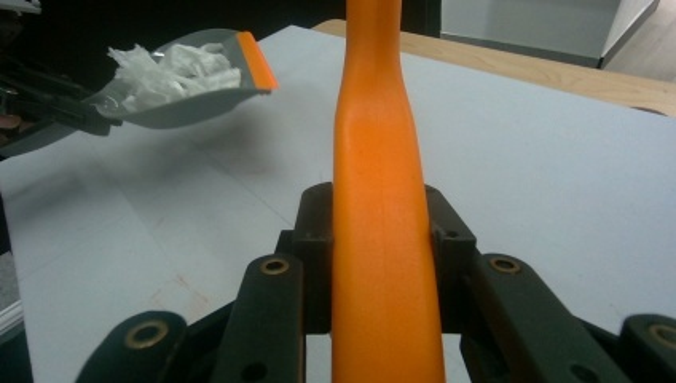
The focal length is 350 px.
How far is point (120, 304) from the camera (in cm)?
26.4
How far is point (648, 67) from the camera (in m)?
1.413
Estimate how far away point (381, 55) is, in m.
0.108
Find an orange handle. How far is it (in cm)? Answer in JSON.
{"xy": [386, 337], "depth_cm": 6.8}
